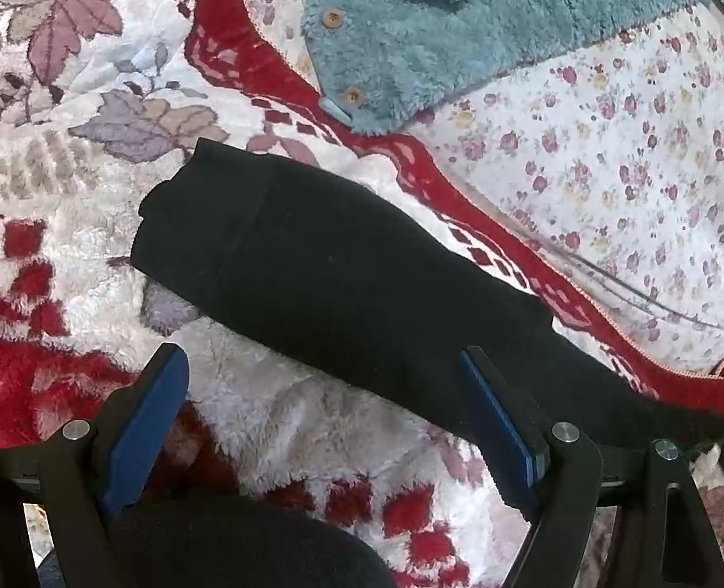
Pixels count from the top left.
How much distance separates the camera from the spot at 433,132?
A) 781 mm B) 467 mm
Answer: B)
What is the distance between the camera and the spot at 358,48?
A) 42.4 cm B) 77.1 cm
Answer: A)
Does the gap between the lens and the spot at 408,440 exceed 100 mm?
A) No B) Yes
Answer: B)
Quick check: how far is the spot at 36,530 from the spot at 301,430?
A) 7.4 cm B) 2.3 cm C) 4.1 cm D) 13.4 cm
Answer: D)
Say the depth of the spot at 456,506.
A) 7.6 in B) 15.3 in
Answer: A)
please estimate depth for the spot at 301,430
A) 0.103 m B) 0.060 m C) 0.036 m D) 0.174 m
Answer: D)
